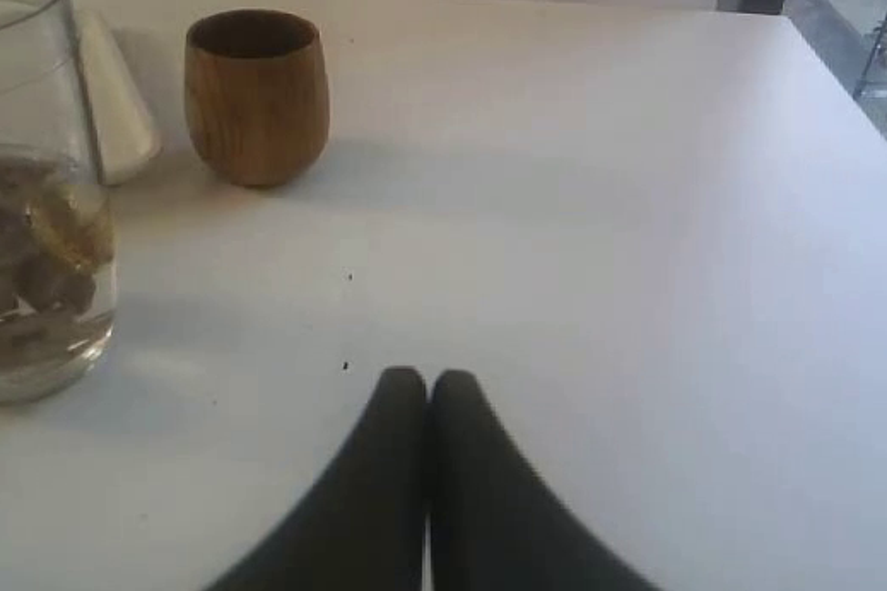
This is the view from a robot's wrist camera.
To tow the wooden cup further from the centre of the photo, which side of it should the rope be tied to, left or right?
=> Left.
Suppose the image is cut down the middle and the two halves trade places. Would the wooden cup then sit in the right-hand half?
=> Yes.
